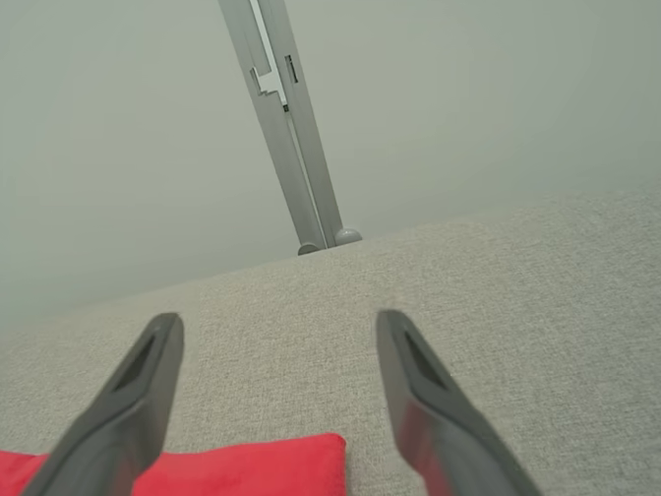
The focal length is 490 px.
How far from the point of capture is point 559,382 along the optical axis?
9.87 inches

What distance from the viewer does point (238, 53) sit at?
59.7cm

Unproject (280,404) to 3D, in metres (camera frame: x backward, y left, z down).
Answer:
(-0.273, 0.028, 0.091)

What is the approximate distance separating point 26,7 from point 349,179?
1.500 ft

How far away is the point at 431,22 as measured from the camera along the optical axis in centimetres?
58.6

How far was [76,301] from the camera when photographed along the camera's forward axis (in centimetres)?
77.0

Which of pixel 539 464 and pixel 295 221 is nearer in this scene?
pixel 539 464

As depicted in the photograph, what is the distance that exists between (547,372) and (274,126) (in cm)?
48.1

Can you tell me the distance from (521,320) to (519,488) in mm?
242

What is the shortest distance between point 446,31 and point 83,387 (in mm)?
536

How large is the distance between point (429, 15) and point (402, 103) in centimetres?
9.9

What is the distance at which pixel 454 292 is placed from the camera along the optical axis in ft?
1.094

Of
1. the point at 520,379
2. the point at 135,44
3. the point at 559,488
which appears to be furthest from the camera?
the point at 135,44

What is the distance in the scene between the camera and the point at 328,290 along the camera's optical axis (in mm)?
372

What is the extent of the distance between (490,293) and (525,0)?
40.3 cm

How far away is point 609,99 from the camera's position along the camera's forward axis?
0.629m

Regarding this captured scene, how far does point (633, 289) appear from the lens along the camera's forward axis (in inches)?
11.81

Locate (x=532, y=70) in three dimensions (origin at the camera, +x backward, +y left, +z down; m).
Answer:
(-0.613, -0.232, -0.205)

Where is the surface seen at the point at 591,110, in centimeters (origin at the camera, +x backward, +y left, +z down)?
(-63.7, -31.0, -16.3)

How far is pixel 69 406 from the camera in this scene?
31.6 cm

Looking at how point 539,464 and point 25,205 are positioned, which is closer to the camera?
point 539,464

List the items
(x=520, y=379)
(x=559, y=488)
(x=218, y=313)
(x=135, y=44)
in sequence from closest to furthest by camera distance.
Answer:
(x=559, y=488) → (x=520, y=379) → (x=218, y=313) → (x=135, y=44)
